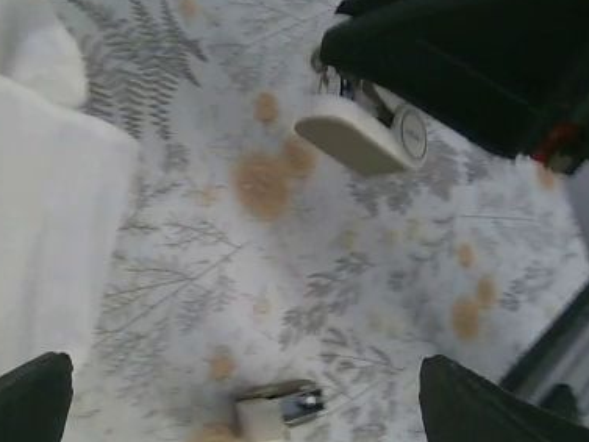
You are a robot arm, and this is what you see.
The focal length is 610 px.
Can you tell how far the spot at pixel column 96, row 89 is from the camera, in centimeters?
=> Around 33.6 cm.
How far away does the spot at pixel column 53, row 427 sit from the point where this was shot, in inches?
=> It's about 5.1 in away.
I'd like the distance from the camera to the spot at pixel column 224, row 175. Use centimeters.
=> Somewhere near 37.9 cm.
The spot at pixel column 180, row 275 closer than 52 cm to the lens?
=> Yes.
